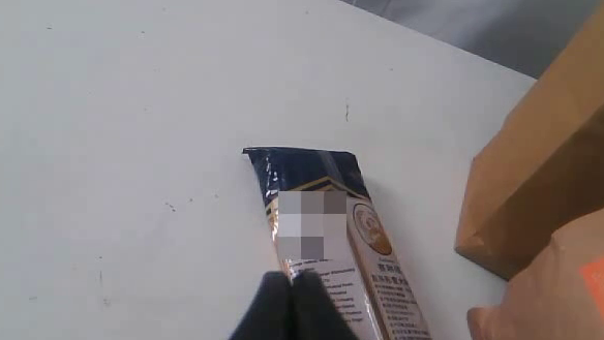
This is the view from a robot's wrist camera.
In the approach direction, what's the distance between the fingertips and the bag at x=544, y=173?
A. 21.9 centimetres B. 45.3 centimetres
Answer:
A. 21.9 centimetres
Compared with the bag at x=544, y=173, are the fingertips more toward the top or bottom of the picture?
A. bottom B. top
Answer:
A. bottom
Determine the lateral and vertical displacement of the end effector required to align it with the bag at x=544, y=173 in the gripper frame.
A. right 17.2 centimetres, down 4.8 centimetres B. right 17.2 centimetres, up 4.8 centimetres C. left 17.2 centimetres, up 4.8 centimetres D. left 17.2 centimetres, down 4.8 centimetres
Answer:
A. right 17.2 centimetres, down 4.8 centimetres
